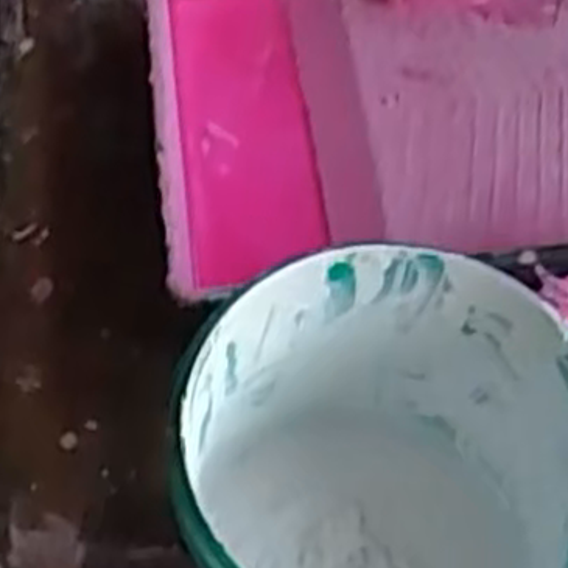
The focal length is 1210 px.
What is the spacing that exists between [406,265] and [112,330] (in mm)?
213

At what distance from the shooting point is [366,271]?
1.649 ft

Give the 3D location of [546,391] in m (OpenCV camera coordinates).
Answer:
(0.113, 0.046, 0.522)

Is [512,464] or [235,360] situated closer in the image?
[235,360]

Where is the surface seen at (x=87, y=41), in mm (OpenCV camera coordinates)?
(-127, -158, 779)

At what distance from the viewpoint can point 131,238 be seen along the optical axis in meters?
0.670

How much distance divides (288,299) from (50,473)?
0.189 metres

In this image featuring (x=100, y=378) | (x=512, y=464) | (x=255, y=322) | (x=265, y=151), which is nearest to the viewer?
(x=255, y=322)

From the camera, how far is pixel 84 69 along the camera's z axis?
771mm

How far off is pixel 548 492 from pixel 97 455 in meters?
0.223

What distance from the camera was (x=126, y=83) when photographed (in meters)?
0.763

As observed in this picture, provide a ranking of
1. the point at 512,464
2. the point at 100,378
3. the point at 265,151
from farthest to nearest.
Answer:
the point at 265,151 → the point at 100,378 → the point at 512,464

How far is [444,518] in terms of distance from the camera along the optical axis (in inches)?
24.04

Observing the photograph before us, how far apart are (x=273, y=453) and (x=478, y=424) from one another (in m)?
0.101

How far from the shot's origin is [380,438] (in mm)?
597

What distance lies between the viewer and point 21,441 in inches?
24.61

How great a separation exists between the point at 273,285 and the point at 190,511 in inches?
3.89

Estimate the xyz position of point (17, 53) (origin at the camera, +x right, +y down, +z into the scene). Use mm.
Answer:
(-170, -147, 766)

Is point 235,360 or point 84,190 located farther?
point 84,190

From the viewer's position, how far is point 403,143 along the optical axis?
0.665 metres

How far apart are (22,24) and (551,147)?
35.4 centimetres

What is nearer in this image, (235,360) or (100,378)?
(235,360)

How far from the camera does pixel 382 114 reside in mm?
697
